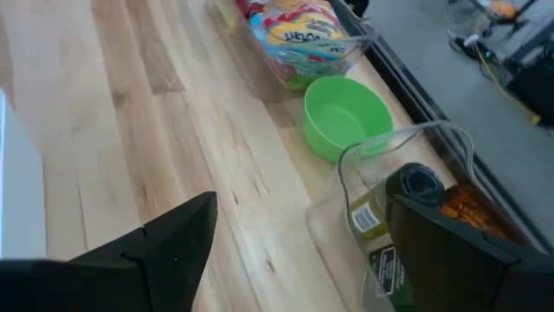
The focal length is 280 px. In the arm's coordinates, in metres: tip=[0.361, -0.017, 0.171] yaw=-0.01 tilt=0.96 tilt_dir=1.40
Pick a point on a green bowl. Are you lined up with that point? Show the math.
Green bowl: at (347, 118)
Going straight down, the gripper lands at: (242, 283)
Error right in the image ≈ 0.134 m
Error up in the image ≈ 0.223 m
Image right, in the arm's axes = (cos(yaw), sin(yaw)) = (cos(-0.01), sin(-0.01)) = (1.000, -0.010)
Image up, in the arm's axes = (-sin(yaw), cos(yaw)) = (0.010, 1.000)
Move = error right · image right + error up · image up = 0.134 · (1.000, -0.010) + 0.223 · (0.010, 1.000) = (0.136, 0.222) m
New position = tip + move = (0.361, -0.017) + (0.136, 0.222) = (0.497, 0.205) m
Length of the move = √(0.136² + 0.222²) = 0.260 m
Lined up (within 0.02 m)? 0.260 ≥ 0.02, so no
